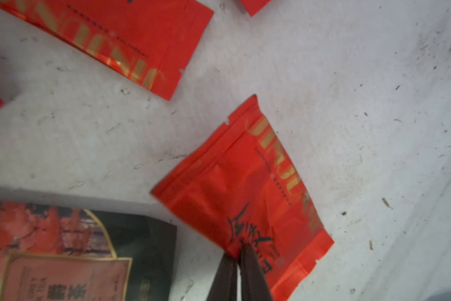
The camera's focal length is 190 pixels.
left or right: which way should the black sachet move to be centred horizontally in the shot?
right
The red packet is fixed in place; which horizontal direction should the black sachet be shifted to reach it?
right
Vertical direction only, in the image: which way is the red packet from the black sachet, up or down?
up
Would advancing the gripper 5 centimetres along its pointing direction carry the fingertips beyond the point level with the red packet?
yes
